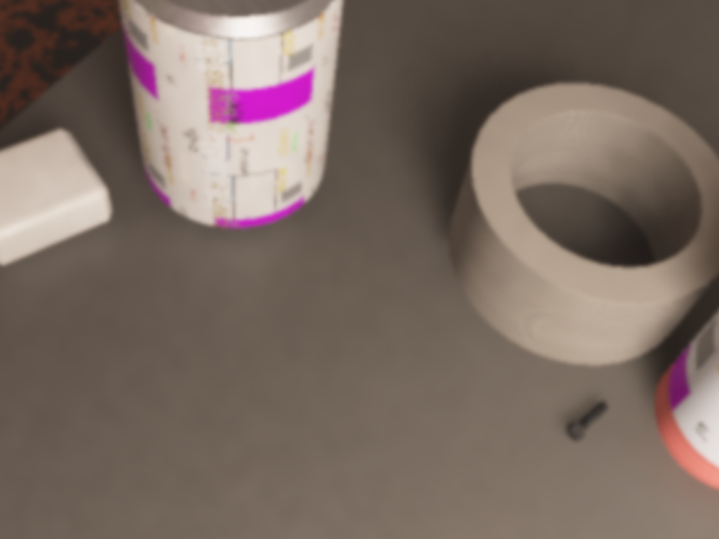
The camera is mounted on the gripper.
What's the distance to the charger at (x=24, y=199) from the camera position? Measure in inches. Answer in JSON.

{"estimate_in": 13.4}

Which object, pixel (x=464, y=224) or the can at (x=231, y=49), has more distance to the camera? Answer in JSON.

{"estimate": "pixel (x=464, y=224)"}

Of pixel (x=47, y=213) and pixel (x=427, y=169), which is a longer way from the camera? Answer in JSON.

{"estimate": "pixel (x=427, y=169)"}

